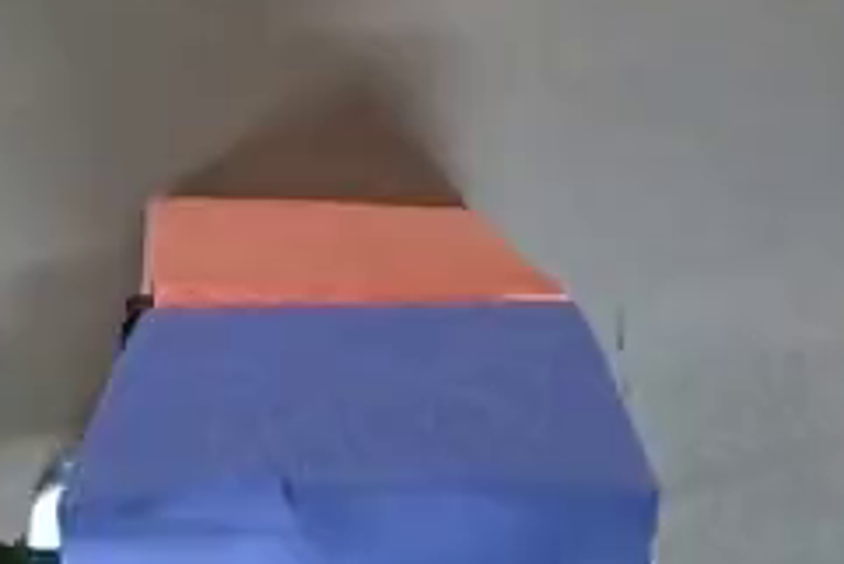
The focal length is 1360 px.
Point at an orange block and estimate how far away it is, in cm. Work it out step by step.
Location: (218, 250)
Edge pixels: (148, 252), (516, 252)
Size in the image = 516 - 148 = 368 px
Physical size ≈ 6.2 cm
Distance from the camera = focal length · physical size / size in the image = 1360 · 6.2 / 368 = 22.9 cm
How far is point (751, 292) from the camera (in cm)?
26.7
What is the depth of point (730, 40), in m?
0.256
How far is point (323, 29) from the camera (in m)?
0.244
